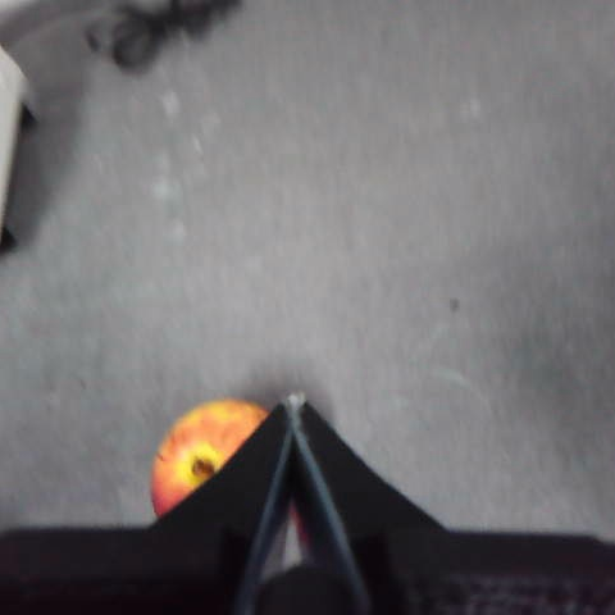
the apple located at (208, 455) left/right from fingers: left 4.1 centimeters
